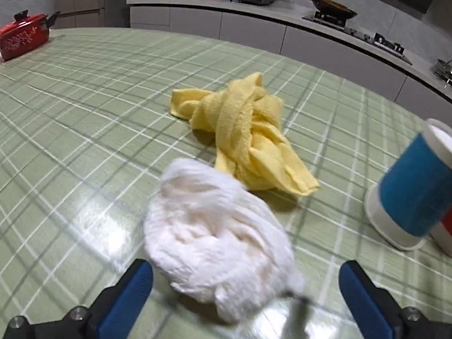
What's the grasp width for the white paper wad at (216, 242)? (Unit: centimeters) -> Looks like 8.2cm.
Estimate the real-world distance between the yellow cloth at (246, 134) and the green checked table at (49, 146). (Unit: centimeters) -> Around 18.1cm, point to point.
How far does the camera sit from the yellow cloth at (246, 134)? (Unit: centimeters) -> Depth: 16.2cm.
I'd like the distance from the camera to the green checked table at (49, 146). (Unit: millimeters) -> It's about 173mm away.
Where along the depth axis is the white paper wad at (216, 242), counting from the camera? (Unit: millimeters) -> Somewhere near 112mm.
